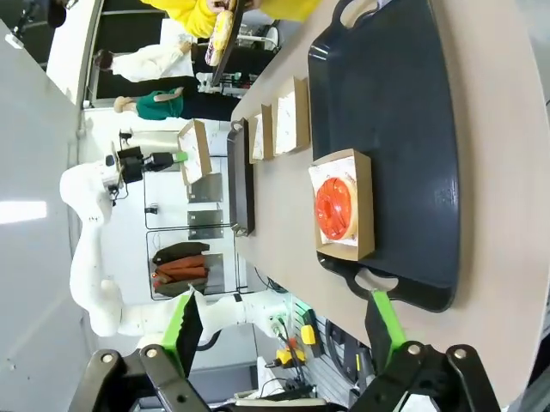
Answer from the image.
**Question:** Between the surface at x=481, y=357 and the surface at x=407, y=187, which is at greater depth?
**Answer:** The more distant is the surface at x=407, y=187.

